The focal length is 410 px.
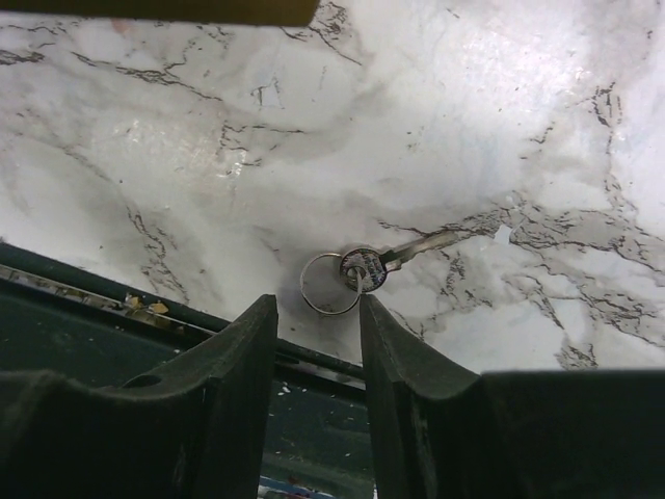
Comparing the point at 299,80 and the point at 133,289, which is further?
the point at 133,289

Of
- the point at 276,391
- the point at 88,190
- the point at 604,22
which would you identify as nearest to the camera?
the point at 604,22

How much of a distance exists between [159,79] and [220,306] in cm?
8.3

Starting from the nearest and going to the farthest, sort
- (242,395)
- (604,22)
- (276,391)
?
(242,395)
(604,22)
(276,391)

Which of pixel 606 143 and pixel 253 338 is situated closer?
pixel 253 338

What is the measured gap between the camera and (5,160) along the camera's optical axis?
0.464 ft

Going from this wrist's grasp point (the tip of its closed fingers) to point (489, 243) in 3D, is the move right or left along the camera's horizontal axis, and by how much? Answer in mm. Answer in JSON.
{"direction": "right", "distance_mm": 62}

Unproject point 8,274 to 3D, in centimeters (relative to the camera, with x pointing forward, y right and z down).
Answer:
(16.2, -13.1, 0.9)

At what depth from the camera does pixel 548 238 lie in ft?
0.476

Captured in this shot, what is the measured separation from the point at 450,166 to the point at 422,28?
0.043 metres

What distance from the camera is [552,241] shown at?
0.145 meters

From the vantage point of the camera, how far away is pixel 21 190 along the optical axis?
0.146 m

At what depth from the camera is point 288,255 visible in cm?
15.1

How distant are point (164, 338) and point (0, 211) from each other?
0.076 metres

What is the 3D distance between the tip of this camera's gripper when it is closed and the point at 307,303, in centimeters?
1.1

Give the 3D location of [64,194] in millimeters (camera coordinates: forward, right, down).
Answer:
(145, -97, -20)

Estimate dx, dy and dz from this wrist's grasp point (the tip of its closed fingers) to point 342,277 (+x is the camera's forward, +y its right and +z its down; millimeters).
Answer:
(5, 9, -10)

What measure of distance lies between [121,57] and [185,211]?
0.172 ft

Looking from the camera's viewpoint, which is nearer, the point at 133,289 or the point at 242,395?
the point at 242,395

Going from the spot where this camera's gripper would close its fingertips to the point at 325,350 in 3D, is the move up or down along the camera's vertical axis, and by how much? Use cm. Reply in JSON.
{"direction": "down", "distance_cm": 2.1}

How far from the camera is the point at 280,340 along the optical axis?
0.546 ft

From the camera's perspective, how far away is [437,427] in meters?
0.048

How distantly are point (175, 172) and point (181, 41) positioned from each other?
1.63 inches

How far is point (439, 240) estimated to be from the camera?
14.7 cm

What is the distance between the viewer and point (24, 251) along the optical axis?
156 millimetres

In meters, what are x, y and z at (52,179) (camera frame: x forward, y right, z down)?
(0.143, -0.101, -0.026)

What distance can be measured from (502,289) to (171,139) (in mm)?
130
